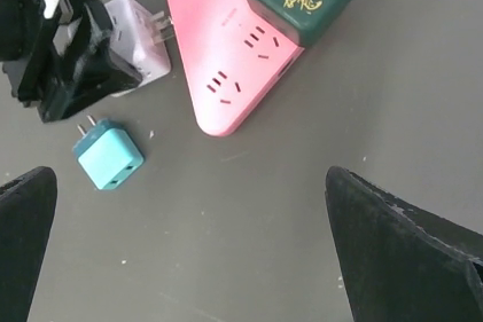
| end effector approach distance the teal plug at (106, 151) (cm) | 12.9 |
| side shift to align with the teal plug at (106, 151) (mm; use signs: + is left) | 72 |
